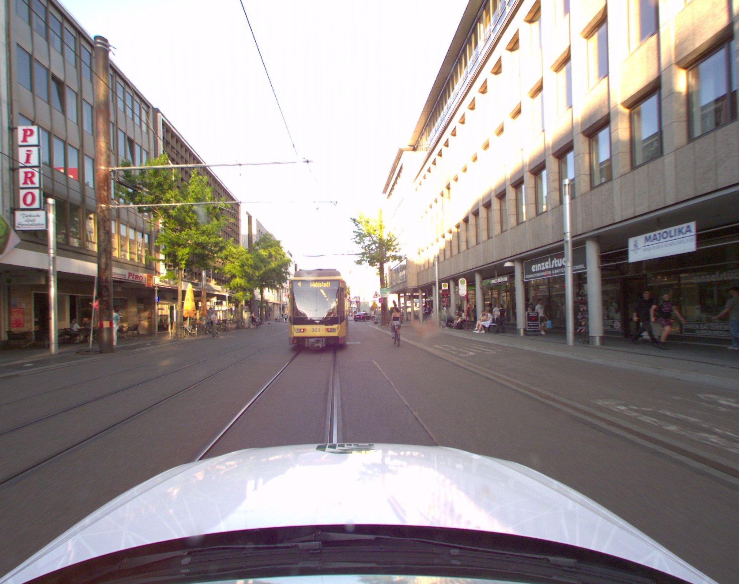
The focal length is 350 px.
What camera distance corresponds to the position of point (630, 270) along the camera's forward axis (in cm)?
1886

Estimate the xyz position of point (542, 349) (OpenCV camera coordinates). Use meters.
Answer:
(5.74, 1.91, 12.37)

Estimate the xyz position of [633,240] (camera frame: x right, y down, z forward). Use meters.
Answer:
(8.05, -1.54, 11.75)

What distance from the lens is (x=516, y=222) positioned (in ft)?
60.6

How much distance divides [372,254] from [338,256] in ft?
24.4

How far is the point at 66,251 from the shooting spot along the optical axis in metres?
17.2

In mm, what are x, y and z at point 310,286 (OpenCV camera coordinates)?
(-2362, -186, 13768)

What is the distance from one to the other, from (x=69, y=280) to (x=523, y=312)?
25346mm

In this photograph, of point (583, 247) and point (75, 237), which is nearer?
point (583, 247)

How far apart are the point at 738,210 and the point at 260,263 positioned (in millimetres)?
33285

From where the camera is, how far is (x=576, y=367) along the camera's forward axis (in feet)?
30.5

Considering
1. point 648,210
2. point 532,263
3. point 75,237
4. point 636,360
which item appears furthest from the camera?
point 75,237

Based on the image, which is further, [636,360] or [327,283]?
[327,283]

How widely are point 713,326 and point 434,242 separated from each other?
828 inches

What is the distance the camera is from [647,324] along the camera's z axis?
1283 cm

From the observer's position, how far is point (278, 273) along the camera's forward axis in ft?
154

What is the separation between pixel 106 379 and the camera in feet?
27.2

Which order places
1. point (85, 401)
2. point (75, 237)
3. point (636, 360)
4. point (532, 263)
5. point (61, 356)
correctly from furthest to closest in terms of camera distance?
1. point (75, 237)
2. point (532, 263)
3. point (61, 356)
4. point (636, 360)
5. point (85, 401)

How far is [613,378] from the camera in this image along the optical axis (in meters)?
7.74

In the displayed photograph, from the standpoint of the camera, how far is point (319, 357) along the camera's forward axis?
1189 centimetres

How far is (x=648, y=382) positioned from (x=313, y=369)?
722 cm

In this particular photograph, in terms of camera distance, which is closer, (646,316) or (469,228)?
(646,316)

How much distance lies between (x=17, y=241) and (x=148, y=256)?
14.7 meters
